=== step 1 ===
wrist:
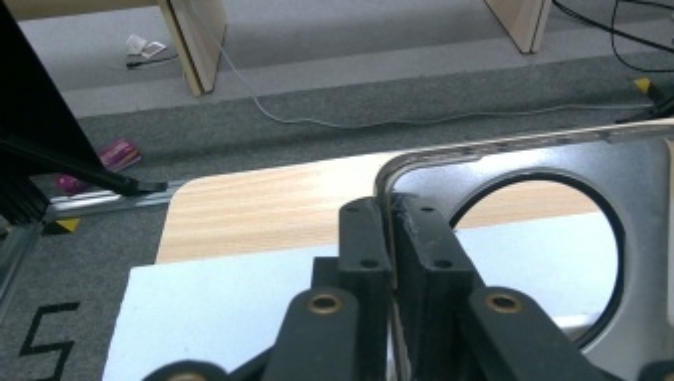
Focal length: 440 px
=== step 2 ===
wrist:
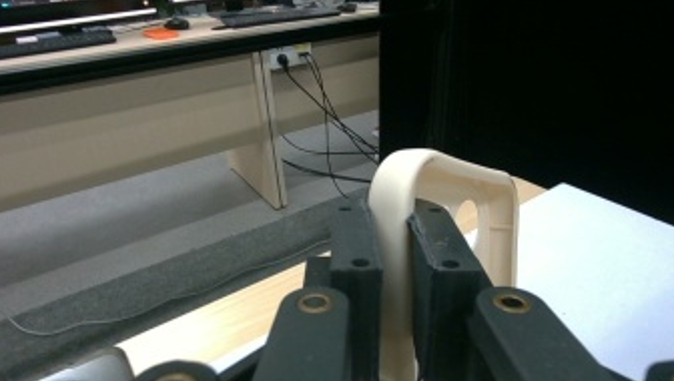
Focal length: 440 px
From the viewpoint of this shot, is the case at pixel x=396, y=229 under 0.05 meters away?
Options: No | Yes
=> No
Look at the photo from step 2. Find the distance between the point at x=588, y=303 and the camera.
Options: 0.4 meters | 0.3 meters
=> 0.4 meters
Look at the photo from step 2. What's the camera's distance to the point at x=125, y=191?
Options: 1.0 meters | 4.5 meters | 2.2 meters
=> 2.2 meters
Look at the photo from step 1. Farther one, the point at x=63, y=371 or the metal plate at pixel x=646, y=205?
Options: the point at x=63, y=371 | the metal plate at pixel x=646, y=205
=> the point at x=63, y=371
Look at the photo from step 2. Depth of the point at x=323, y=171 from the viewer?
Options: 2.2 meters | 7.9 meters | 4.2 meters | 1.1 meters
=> 2.2 meters
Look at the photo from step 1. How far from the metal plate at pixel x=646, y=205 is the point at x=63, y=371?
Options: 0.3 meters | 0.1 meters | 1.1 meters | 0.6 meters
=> 1.1 meters
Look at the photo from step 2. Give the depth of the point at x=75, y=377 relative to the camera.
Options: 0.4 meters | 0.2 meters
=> 0.2 meters
